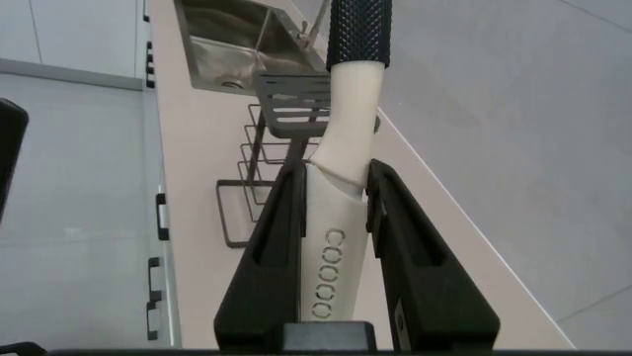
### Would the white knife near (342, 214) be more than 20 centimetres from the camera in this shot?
Nope

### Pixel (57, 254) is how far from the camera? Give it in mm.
Its depth is about 1060 millimetres.

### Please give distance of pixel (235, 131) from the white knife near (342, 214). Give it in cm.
It comes to 52.0 centimetres.

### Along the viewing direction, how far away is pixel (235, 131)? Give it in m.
It's about 0.597 metres away.

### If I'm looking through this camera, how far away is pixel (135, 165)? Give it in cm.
That's 139.5 centimetres.

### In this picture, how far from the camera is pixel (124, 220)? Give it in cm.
Maybe 120.5 centimetres.

